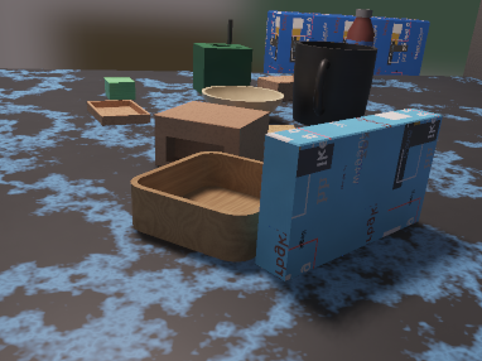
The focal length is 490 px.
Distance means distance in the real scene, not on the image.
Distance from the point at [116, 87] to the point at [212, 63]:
14.7 centimeters
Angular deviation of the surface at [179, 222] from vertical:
0 degrees
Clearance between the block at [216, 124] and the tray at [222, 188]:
2.3 centimeters
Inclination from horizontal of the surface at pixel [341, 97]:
87 degrees
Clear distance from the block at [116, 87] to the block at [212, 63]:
10.5 centimeters
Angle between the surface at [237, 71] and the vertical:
0 degrees
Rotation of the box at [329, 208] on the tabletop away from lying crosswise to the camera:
41 degrees
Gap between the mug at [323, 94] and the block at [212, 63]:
12.3 centimeters
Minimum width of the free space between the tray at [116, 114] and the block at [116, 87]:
5.2 centimeters
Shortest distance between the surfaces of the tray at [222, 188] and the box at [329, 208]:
0.6 centimeters
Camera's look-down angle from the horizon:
20 degrees
